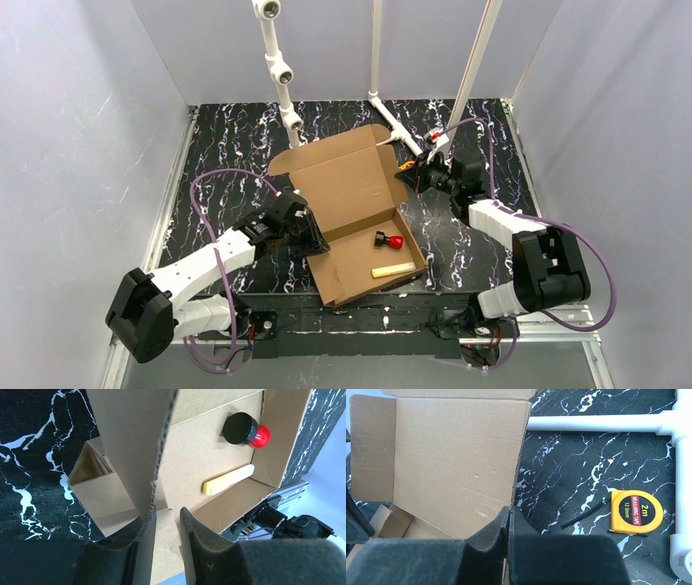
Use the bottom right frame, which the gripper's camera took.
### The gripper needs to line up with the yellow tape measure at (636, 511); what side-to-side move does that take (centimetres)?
16 cm right

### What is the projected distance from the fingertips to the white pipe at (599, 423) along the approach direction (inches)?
7 in

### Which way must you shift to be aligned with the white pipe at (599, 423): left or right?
Right

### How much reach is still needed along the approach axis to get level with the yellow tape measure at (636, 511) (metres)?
0.04 m

